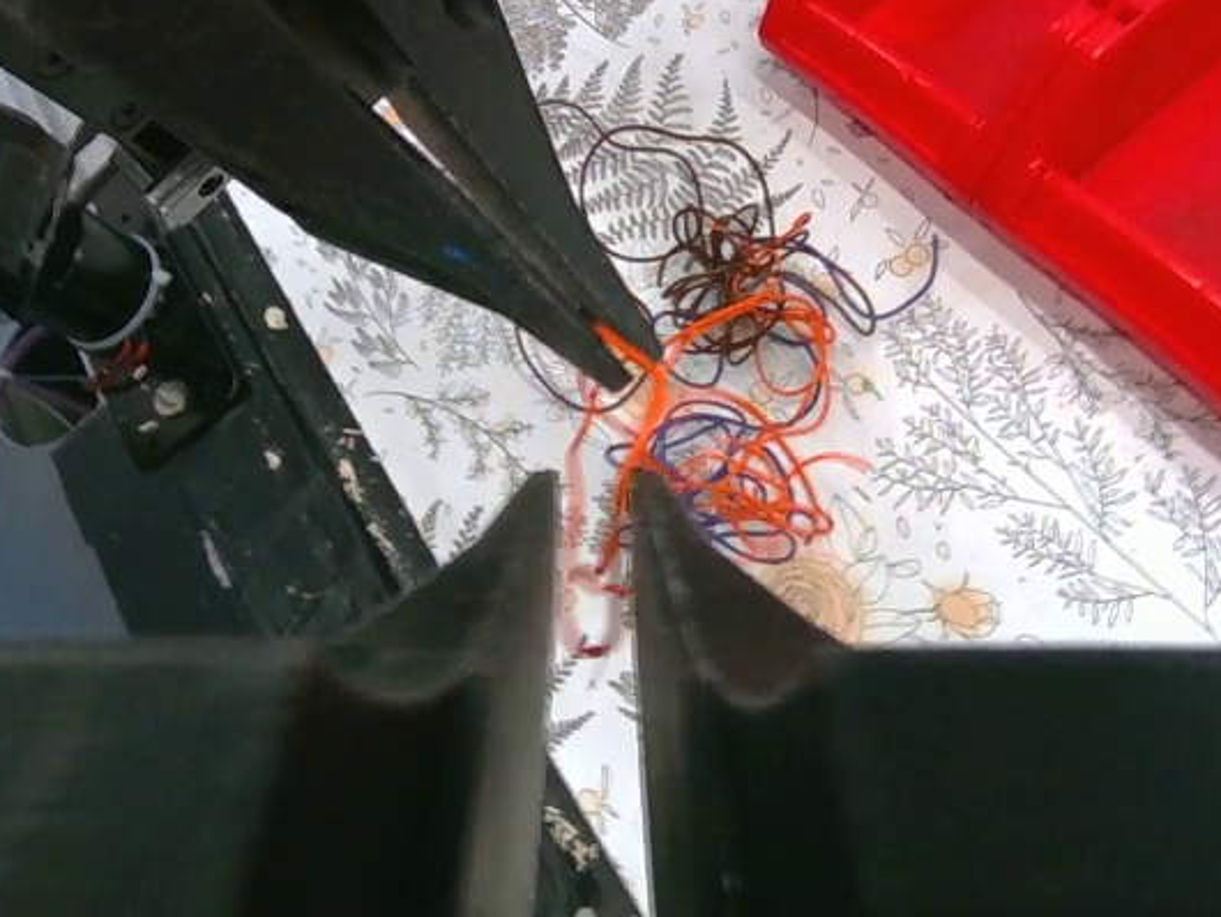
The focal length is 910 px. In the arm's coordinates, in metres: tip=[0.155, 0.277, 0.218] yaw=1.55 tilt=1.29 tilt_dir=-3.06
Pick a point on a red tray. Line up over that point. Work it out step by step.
Red tray: pixel (1079, 19)
Going straight down, the gripper lands at: (782, 635)
Gap right in the picture ~ 0.118 m
Gap up in the picture ~ 0.173 m
Picture right, in the arm's axes = (cos(yaw), sin(yaw)) = (cos(1.55), sin(1.55)) = (0.021, 1.000)
Picture up, in the arm's axes = (-sin(yaw), cos(yaw)) = (-1.000, 0.021)
Move = gap right * picture right + gap up * picture up = 0.118 * (0.021, 1.000) + 0.173 * (-1.000, 0.021) = (-0.171, 0.122) m
Target = tip + move = (0.155, 0.277) + (-0.171, 0.122) = (-0.016, 0.399) m
Distance to move = sqrt((-0.171)**2 + 0.122**2) = 0.210 m
Lined up to begin with (within 0.02 m)? 0.210 >= 0.02, so no
